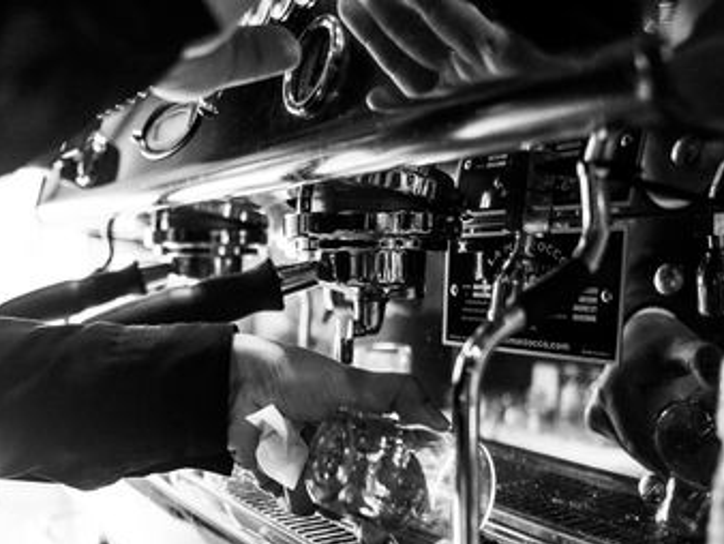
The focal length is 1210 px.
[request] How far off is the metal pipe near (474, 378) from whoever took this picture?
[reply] Around 59.5 centimetres.
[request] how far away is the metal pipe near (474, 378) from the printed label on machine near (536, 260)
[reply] Close to 30.5 centimetres.
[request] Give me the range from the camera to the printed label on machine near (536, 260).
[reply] I'd estimate 87.3 centimetres.
